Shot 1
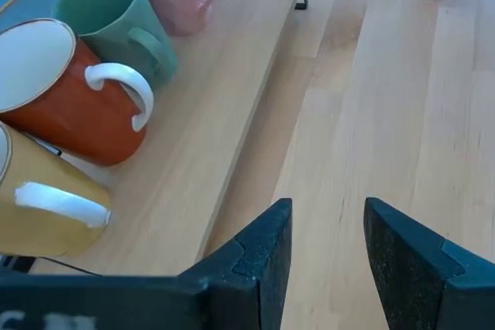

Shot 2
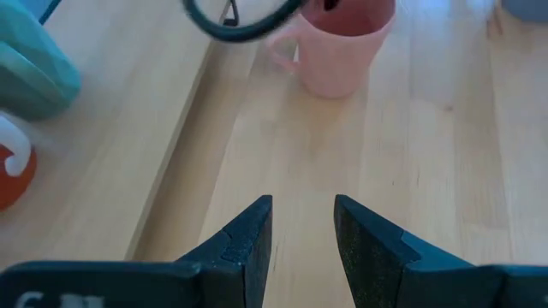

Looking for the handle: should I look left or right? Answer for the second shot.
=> left
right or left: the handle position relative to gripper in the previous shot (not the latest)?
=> left
